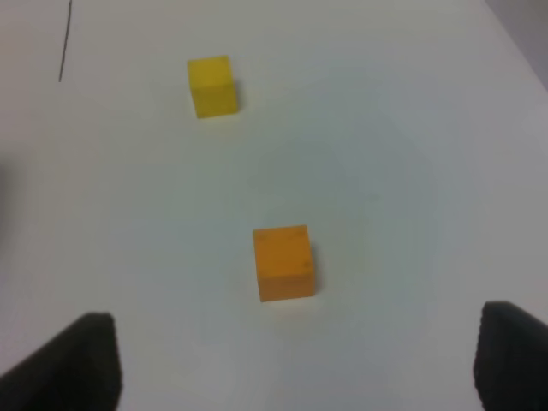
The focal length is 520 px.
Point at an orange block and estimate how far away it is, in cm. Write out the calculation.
Pixel: (282, 263)
Opposite edges: (281, 228), (288, 299)
Size in pixels = √((288 − 281)² + (299 − 228)²) = 71 px
Actual size ≈ 5.2 cm
Distance from the camera = focal length × actual size ÷ size in pixels = 520 × 5.2 ÷ 71 = 38.1 cm
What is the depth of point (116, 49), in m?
0.564
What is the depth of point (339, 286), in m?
0.387
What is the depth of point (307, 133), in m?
0.485
